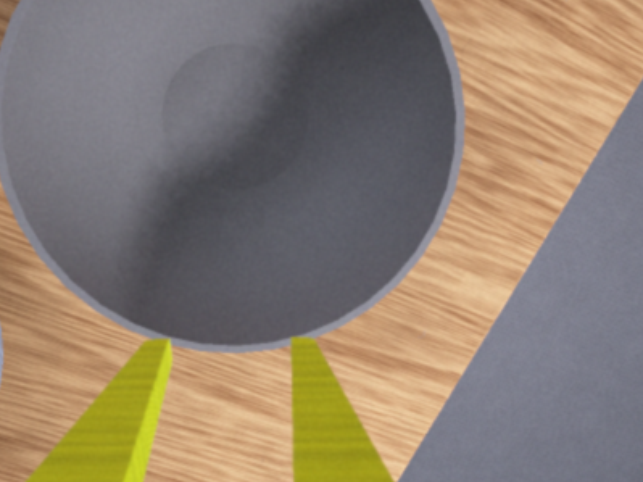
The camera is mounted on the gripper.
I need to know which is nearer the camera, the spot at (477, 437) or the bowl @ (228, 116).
the bowl @ (228, 116)
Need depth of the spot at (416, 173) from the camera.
about 22.5 cm
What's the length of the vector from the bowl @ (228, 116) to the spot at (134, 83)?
about 3.7 cm
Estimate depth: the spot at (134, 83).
about 23.2 cm
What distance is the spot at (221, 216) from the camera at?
about 25.5 cm
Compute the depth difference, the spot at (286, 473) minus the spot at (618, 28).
about 5.4 cm
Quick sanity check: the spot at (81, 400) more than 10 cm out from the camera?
yes
